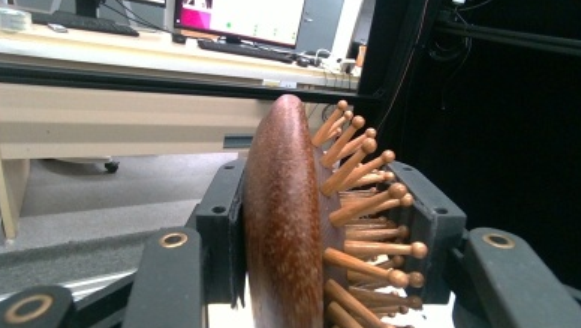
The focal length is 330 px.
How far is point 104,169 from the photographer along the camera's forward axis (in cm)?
168.5

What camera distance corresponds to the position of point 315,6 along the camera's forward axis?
4.208 metres

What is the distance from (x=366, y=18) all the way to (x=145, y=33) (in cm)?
305.0

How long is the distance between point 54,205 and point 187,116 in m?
0.709

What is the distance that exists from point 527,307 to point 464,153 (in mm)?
1397

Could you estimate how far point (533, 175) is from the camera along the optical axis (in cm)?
110.2

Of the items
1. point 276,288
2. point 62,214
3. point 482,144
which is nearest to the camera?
point 276,288

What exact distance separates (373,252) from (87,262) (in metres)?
1.336

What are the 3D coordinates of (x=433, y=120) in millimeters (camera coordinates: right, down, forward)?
(606, -184, 1394)

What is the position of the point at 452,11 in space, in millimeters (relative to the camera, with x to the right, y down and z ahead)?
(598, -563, 1209)

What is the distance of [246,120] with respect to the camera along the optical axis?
1.435 meters

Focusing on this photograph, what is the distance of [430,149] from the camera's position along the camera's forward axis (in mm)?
1422

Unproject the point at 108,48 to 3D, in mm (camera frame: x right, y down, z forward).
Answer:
(-593, -376, 1039)

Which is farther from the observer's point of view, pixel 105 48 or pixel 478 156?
pixel 478 156

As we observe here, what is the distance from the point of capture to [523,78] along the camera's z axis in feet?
3.582

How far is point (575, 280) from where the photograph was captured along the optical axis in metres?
1.033

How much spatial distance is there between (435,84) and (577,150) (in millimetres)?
519

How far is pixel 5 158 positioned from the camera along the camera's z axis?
3.476ft

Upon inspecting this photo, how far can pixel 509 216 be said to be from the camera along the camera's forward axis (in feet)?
3.857

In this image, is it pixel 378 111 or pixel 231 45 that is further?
pixel 231 45

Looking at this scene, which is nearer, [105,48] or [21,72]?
[21,72]

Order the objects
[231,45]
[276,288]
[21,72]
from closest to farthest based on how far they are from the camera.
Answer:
[276,288] < [21,72] < [231,45]

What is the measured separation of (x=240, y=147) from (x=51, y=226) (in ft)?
2.698
